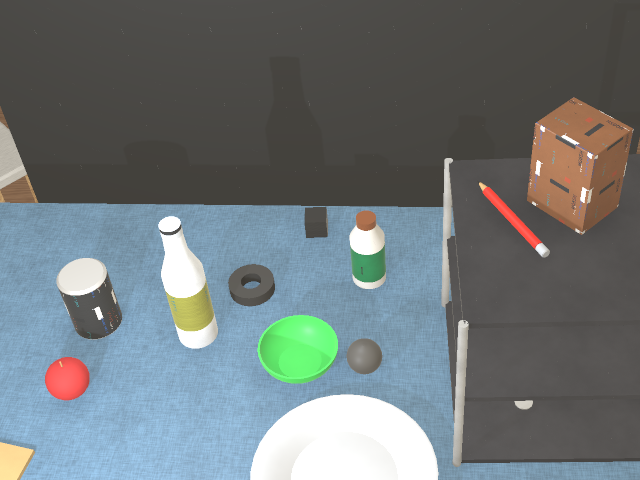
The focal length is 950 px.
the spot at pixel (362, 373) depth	1.3m.
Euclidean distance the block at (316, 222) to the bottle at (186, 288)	0.3m.
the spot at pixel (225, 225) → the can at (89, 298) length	0.3m.
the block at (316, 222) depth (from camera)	1.5m.
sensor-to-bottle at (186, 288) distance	1.3m.
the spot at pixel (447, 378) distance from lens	1.3m.
